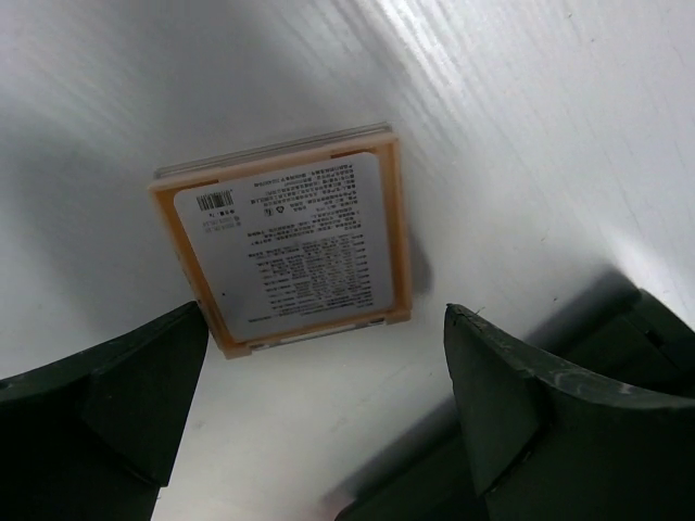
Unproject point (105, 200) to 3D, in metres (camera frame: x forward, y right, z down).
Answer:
(0.126, -0.069, -0.019)

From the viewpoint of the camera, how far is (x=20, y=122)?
0.110 metres

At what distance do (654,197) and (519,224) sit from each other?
0.051 meters

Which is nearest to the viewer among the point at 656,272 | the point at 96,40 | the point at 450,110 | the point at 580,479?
the point at 580,479

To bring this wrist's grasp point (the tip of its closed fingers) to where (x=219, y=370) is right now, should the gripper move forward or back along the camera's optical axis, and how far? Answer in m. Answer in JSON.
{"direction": "forward", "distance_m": 0.024}

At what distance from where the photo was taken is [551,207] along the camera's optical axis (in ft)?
0.493

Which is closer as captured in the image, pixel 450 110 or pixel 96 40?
pixel 96 40

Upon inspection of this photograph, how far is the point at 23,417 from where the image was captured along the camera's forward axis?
6.3cm

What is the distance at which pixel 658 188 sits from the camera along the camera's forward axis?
0.152m

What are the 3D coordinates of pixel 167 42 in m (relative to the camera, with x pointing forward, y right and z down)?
(0.105, -0.043, -0.055)

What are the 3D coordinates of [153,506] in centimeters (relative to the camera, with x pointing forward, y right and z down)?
(10.8, -4.7, 6.2)

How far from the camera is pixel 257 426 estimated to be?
197mm

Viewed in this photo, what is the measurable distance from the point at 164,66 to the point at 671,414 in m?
0.122

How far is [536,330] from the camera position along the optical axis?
0.186 m

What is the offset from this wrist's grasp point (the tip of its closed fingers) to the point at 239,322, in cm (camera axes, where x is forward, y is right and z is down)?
(-0.2, -2.9, 0.3)

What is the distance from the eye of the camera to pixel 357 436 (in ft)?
0.699

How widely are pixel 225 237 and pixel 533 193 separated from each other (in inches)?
4.09

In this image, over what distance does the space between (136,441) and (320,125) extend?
9.4 cm

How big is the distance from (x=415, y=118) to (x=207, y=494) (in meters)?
0.214

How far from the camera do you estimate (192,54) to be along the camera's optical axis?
10.7 cm

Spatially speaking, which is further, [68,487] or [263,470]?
[263,470]

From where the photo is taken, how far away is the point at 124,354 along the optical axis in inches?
3.72

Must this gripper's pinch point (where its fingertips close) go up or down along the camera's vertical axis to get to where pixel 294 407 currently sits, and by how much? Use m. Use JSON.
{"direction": "down", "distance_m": 0.048}

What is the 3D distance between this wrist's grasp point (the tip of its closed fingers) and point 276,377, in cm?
4.8

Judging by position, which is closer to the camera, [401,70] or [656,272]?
[401,70]

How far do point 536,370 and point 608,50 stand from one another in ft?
0.322

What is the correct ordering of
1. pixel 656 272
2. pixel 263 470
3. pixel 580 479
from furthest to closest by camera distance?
pixel 263 470 > pixel 656 272 > pixel 580 479
